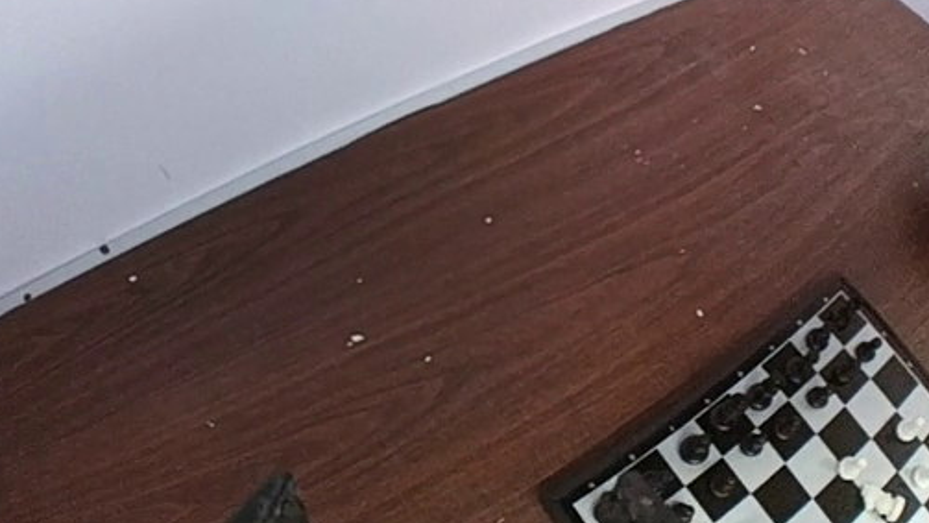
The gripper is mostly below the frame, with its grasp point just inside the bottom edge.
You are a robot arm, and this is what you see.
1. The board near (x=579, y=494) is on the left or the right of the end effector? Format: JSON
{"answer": "right"}
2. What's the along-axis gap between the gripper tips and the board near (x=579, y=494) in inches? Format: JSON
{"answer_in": 6.9}
